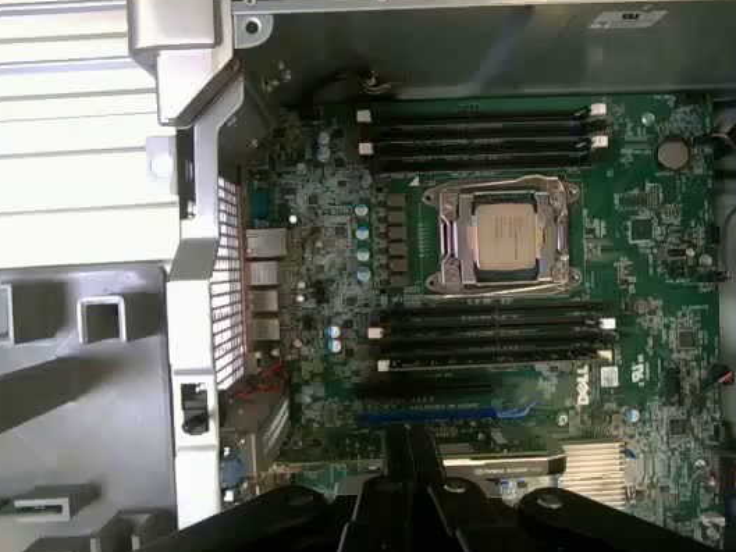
Estimate the true distance between the spot at (537, 403) and the spot at (411, 142).
A. 0.190 m
B. 0.279 m
A

Tell me the distance from the viewpoint to the spot at (411, 142).
A. 0.215 m
B. 0.355 m
B

How far does the spot at (555, 38) lie from the point of view of this shot?
A. 0.191 m
B. 0.269 m
C. 0.378 m
D. 0.531 m
B

I want to know how far the spot at (310, 284) is from the spot at (555, 38).
A. 0.199 m
B. 0.296 m
A

Please report the distance between the lens and the spot at (376, 360).
A. 1.287 m
B. 0.354 m
C. 0.675 m
D. 0.185 m
B

Give the depth of the spot at (105, 200) relative to the camera.
A. 0.186 m
B. 0.045 m
C. 0.091 m
D. 0.379 m
D

what's the real distance the spot at (24, 451) to the spot at (105, 200)
A. 0.181 m
B. 0.392 m
A

